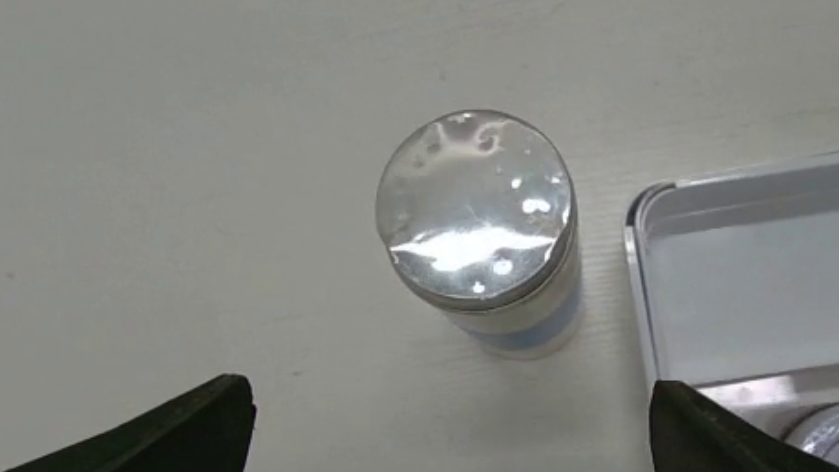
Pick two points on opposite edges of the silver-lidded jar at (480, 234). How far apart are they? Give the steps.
Real span: about 5.5 cm
Opposite edges: (383, 240), (577, 230)
Span in pixels = sqrt((577 - 383)^2 + (240 - 230)^2) = 194 px
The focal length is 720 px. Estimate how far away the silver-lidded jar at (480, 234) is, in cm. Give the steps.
Depth = focal length * real span / span in pixels = 720 * 5.5 / 194 = 20.4 cm
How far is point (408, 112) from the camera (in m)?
0.373
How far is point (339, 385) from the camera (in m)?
0.356
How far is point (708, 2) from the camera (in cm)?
35.6
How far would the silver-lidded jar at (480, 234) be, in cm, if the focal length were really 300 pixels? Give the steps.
Depth = focal length * real span / span in pixels = 300 * 5.5 / 194 = 8.5 cm
